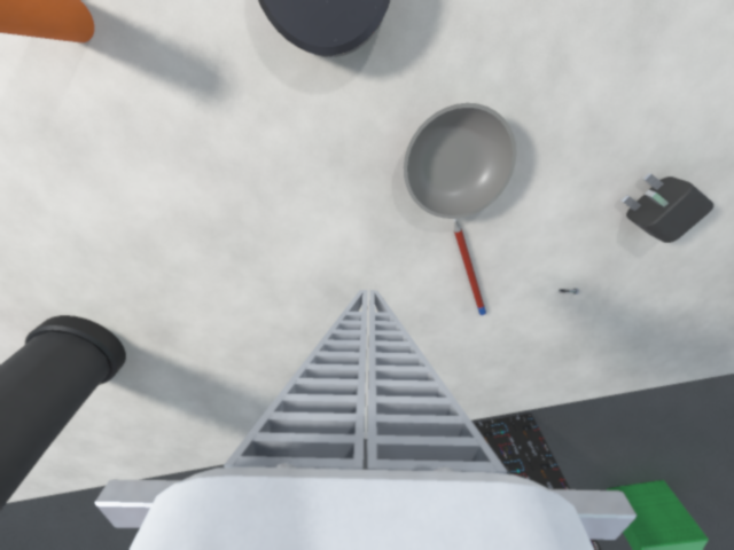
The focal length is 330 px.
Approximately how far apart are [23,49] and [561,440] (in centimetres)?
194.6

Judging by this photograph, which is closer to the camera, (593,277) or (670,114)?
(670,114)

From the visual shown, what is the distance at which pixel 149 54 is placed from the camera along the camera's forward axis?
0.771 ft

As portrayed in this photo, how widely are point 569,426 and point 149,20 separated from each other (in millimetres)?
1831

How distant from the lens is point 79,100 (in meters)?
0.249

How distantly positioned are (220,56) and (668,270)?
0.451m

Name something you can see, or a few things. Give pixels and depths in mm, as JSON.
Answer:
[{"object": "pen", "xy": [469, 268], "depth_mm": 322}, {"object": "bowl", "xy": [460, 160], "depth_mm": 273}, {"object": "cylinder", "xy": [47, 20], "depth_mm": 192}, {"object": "plug", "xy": [668, 207], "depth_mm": 270}, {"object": "bolt", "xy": [569, 290], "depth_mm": 342}]

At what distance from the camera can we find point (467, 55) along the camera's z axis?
0.239 m

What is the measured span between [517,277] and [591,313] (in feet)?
0.341

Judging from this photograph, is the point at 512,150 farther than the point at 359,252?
No

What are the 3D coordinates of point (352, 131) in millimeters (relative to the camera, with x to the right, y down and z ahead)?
(-11, -115, 264)

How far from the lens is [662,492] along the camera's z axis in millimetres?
1671

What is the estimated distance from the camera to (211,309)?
351 millimetres

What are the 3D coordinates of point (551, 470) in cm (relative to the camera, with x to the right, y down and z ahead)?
(67.3, 71.5, 120.8)

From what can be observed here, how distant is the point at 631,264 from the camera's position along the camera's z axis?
1.091ft

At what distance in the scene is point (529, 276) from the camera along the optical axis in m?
0.338

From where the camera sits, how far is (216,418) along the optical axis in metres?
0.443

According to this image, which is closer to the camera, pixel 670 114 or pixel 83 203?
pixel 670 114
